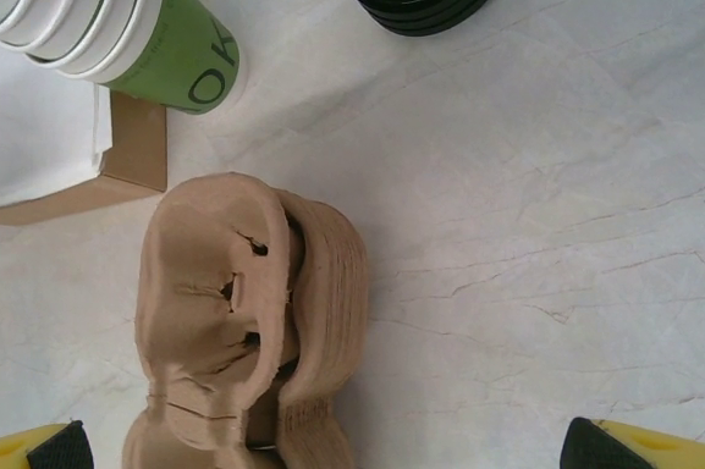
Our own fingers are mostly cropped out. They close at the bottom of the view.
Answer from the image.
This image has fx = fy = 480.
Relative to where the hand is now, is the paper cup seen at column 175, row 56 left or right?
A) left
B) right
A
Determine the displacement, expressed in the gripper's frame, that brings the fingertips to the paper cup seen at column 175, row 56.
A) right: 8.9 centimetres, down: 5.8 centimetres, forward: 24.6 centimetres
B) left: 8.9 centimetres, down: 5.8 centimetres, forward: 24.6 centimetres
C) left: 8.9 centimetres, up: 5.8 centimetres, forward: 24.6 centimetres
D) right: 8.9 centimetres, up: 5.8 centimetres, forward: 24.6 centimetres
C
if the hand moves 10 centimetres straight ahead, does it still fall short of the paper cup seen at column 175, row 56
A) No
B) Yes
B
